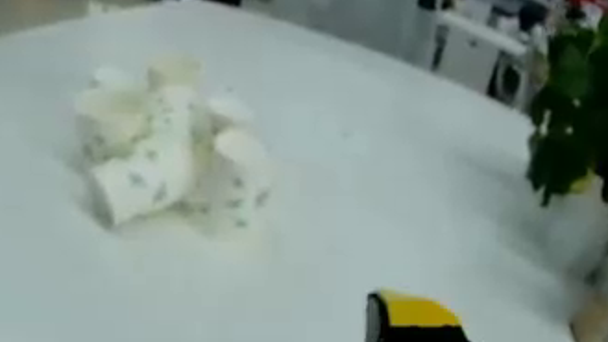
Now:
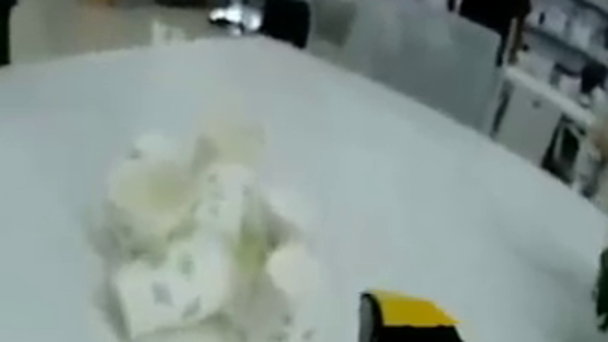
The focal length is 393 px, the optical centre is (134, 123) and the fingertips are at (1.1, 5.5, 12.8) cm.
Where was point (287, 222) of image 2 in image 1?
[228, 119]
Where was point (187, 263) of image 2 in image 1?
[152, 153]
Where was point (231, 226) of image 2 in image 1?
[183, 131]
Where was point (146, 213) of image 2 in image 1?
[112, 116]
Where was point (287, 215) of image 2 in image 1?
[228, 114]
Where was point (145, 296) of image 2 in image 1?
[122, 182]
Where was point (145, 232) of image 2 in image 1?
[113, 140]
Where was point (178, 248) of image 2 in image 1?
[142, 146]
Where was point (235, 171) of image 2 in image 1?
[180, 90]
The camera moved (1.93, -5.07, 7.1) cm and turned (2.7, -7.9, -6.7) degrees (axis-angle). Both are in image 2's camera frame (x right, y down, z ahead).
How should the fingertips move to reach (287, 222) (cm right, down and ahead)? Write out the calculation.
Match in image 1: (228, 119)
Lens distortion: too large to triangulate
Estimated depth ≈ 27.3 cm
Right of the camera ≈ 11.5 cm
Down from the camera ≈ 7.5 cm
From the fingertips = (right, down, depth) - fingertips = (11.5, 7.5, 27.3) - (1.1, 5.5, 12.8) = (10.4, 2.0, 14.5) cm
Would closing now pinch that exact spot? no
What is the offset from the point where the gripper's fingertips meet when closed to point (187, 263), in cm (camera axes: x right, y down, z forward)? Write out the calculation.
Match in image 1: (152, 153)
Lens distortion: too large to triangulate
Estimated depth ≈ 25.9 cm
Right of the camera ≈ 3.7 cm
Down from the camera ≈ 9.8 cm
From the fingertips = (right, down, depth) - fingertips = (3.7, 9.8, 25.9) - (1.1, 5.5, 12.8) = (2.6, 4.3, 13.1) cm
Would closing now pinch that exact spot? no
